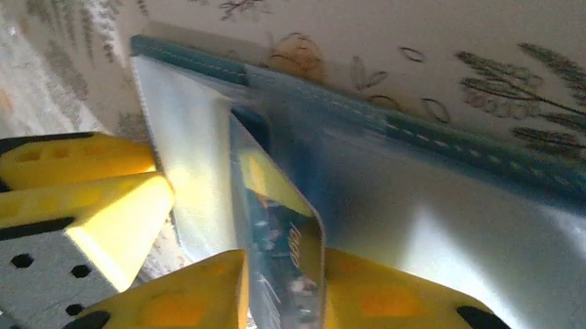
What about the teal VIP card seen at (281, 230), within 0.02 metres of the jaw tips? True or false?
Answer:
True
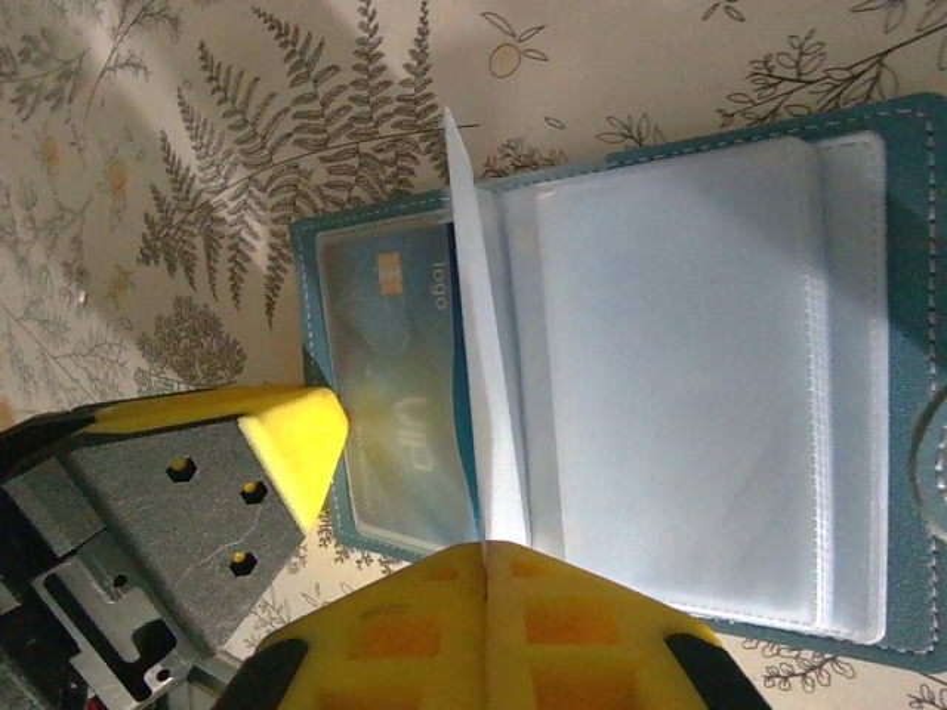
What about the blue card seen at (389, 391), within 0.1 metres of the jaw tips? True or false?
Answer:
True
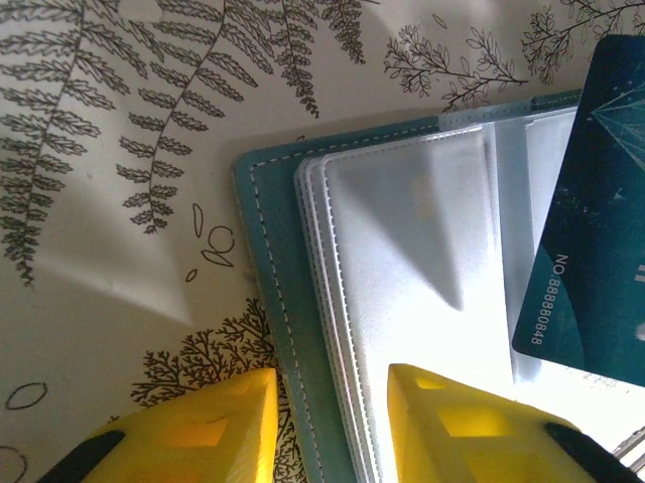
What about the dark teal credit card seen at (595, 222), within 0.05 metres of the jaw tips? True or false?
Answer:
False
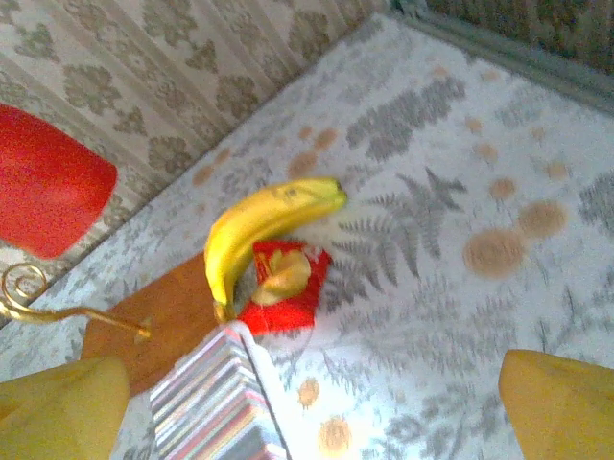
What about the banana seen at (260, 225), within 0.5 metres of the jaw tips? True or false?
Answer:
True
